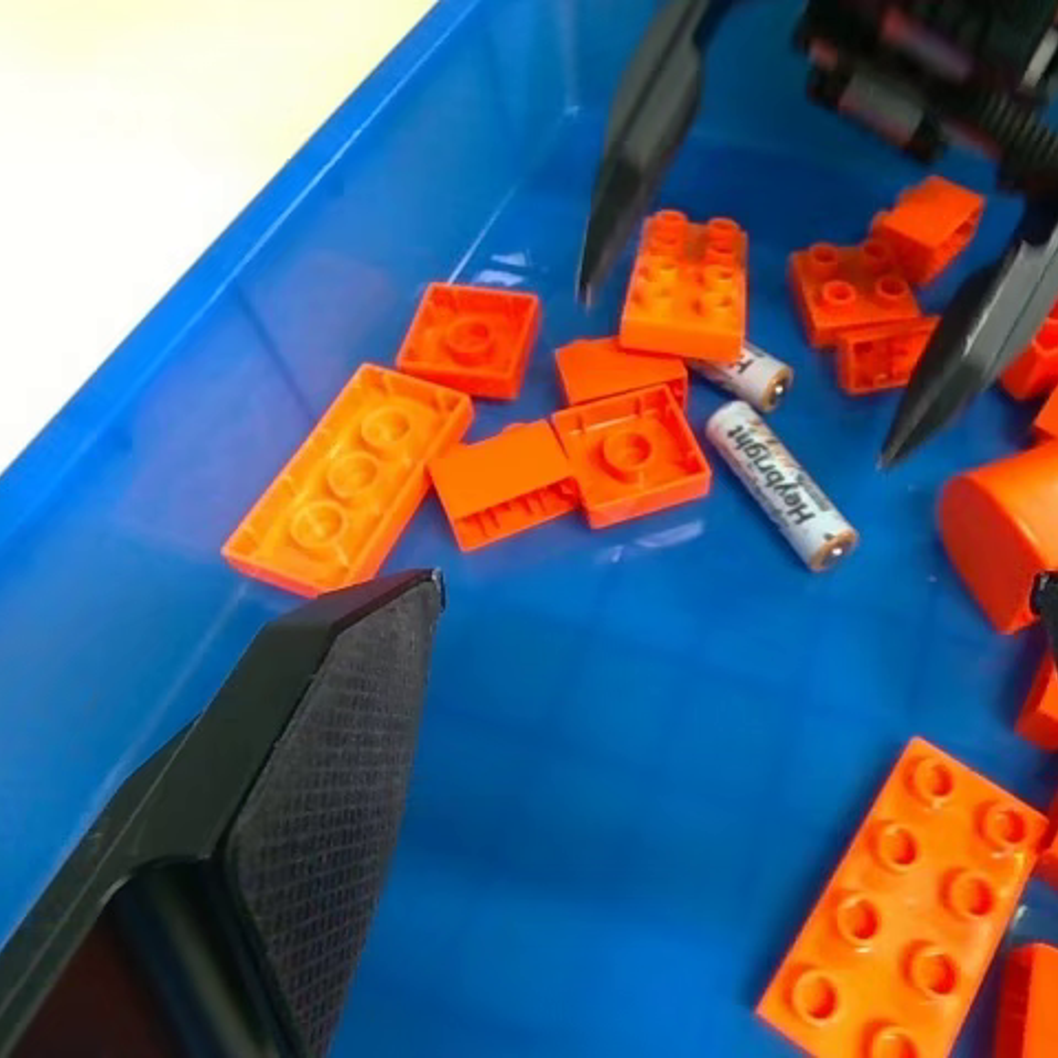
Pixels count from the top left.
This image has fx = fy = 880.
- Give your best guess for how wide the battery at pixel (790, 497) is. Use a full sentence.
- The breadth of the battery at pixel (790, 497) is about 1.3 cm.
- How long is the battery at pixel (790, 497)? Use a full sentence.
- Measured end to end, the battery at pixel (790, 497) is approximately 4.7 cm.
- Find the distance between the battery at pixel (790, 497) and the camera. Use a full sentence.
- The distance from the camera to the battery at pixel (790, 497) comes out to 20.6 cm.
